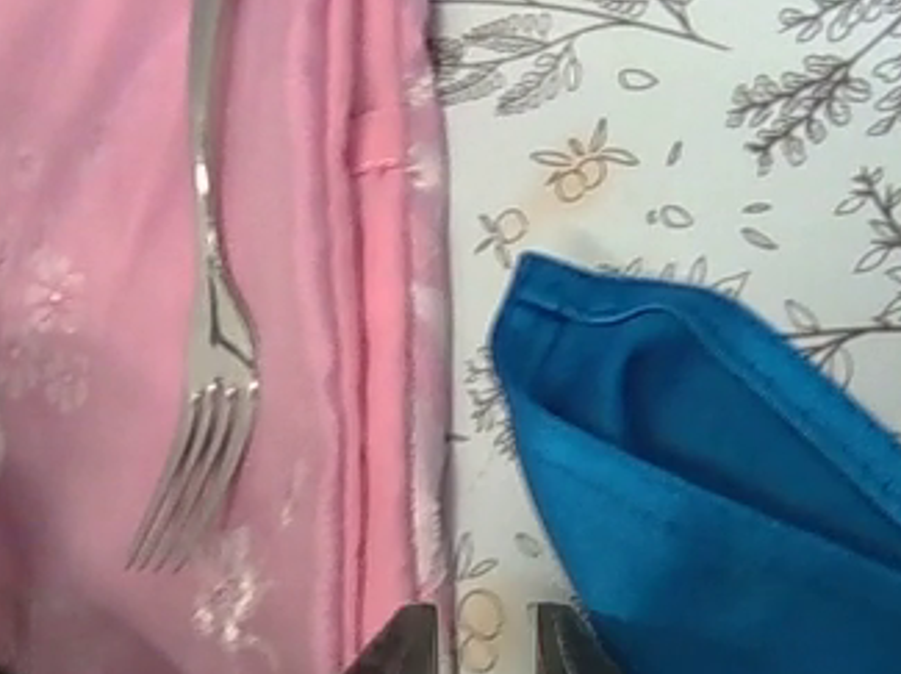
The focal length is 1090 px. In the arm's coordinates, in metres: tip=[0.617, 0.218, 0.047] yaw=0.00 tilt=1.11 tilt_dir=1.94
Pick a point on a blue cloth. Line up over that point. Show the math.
Blue cloth: at (774, 567)
Spot straight below the gripper: (569, 628)
Error right in the picture ≈ 0.036 m
Error up in the picture ≈ 0.008 m
Picture right, in the arm's axes = (cos(yaw), sin(yaw)) = (cos(0.00), sin(0.00)) = (1.000, 0.000)
Picture up, in the arm's axes = (-sin(yaw), cos(yaw)) = (0.000, 1.000)
Move = error right × picture right + error up × picture up = 0.036 × (1.000, 0.000) + 0.008 × (0.000, 1.000) = (0.036, 0.008) m
Goal = tip + move = (0.617, 0.218) + (0.036, 0.008) = (0.653, 0.226) m
Distance to move = √(0.036² + 0.008²) = 0.037 m
Lined up already (within 0.02 m)? 0.037 ≥ 0.02, so no
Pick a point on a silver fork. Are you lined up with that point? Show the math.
Silver fork: at (220, 414)
Spot straight below the gripper: (569, 628)
Error right in the picture ≈ -0.079 m
Error up in the picture ≈ 0.042 m
Picture right, in the arm's axes = (cos(yaw), sin(yaw)) = (cos(0.00), sin(0.00)) = (1.000, 0.000)
Picture up, in the arm's axes = (-sin(yaw), cos(yaw)) = (0.000, 1.000)
Move = error right × picture right + error up × picture up = -0.079 × (1.000, 0.000) + 0.042 × (0.000, 1.000) = (-0.079, 0.042) m
Goal = tip + move = (0.617, 0.218) + (-0.079, 0.042) = (0.538, 0.260) m
Distance to move = √((-0.079)² + 0.042²) = 0.089 m
Lined up (within 0.02 m)? 0.089 ≥ 0.02, so no
